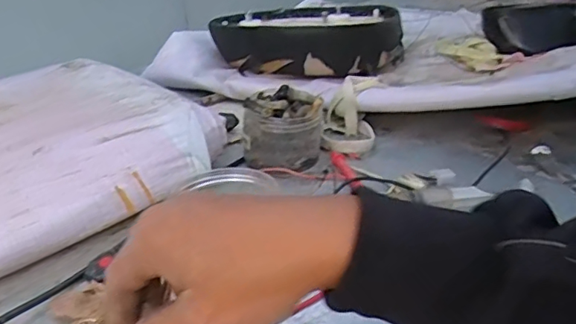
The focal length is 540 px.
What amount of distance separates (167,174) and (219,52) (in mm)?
393

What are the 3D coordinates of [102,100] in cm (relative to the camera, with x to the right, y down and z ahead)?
(-20.0, -6.6, 57.2)

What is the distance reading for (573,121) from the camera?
0.664 metres

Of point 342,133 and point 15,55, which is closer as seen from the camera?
point 342,133

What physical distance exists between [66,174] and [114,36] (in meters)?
0.649

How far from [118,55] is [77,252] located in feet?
2.256

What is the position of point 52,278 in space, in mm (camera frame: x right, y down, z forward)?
(-186, 92, 414)

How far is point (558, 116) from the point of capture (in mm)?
666

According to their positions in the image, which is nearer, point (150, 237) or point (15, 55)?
point (150, 237)

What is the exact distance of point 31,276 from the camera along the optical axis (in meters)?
0.419

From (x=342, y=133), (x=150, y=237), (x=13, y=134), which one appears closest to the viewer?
(x=150, y=237)

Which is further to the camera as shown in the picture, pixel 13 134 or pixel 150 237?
pixel 13 134

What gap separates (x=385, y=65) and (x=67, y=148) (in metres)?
0.464

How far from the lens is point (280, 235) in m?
0.252

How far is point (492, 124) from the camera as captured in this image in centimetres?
66.0

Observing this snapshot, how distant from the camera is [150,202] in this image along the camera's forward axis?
48.1cm

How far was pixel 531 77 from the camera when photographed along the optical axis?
0.582 meters

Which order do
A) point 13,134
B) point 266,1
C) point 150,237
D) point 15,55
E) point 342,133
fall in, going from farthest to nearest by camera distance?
point 266,1 → point 15,55 → point 342,133 → point 13,134 → point 150,237

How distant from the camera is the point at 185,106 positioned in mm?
557

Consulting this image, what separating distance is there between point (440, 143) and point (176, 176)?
0.316m

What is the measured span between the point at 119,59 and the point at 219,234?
34.65 inches

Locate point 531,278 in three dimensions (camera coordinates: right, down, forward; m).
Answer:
(0.103, 0.049, 0.231)

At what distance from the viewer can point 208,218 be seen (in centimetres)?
26.2
